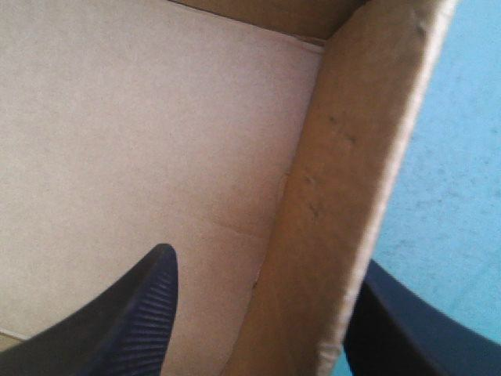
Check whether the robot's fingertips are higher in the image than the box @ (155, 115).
No
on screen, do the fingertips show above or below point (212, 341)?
Above
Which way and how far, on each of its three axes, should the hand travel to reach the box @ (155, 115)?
Left by 4.6cm, up by 3.3cm, forward by 7.8cm
